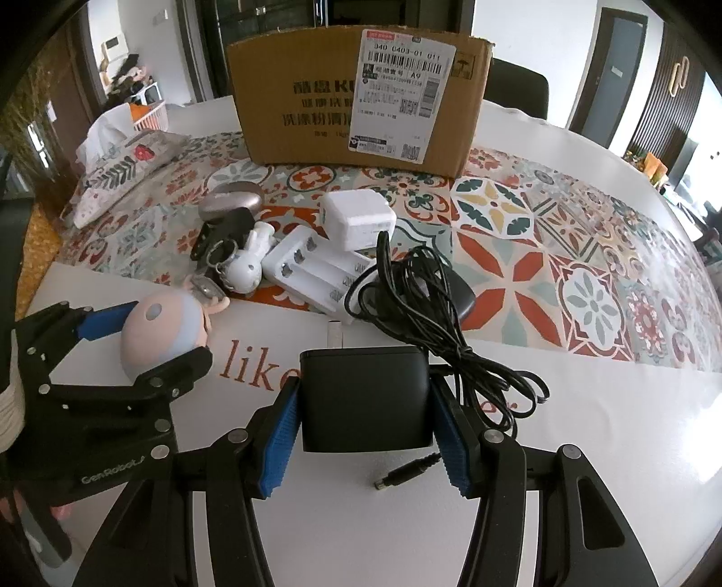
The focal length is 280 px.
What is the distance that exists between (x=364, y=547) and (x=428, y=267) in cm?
15.9

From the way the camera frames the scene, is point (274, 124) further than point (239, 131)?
No

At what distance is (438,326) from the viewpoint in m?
0.127

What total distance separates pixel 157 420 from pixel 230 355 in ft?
0.261

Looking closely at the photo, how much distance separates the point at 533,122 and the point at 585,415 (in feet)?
1.938

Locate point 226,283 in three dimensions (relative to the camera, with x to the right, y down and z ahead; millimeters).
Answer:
(-88, -17, 163)

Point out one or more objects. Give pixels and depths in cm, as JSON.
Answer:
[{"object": "white cube charger", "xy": [357, 219], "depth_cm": 17.1}, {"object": "white figurine keychain", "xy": [246, 264], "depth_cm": 16.3}, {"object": "brown cardboard box", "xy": [357, 95], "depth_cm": 18.6}, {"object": "black power adapter", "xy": [364, 398], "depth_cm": 10.2}, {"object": "white battery charger", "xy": [316, 267], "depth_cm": 18.7}]

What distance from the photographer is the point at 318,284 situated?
181 mm

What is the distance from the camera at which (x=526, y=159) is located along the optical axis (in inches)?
11.92

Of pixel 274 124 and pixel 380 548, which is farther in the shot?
pixel 274 124

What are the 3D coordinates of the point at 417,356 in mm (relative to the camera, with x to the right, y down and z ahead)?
(21, 18, 107)

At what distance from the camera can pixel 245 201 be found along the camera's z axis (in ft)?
0.668

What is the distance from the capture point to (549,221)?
0.232 m

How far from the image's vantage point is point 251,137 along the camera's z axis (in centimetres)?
23.1

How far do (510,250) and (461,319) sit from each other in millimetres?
103

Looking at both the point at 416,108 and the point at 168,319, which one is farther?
the point at 416,108

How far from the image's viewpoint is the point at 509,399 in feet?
0.484

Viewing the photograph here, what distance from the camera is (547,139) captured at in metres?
0.366
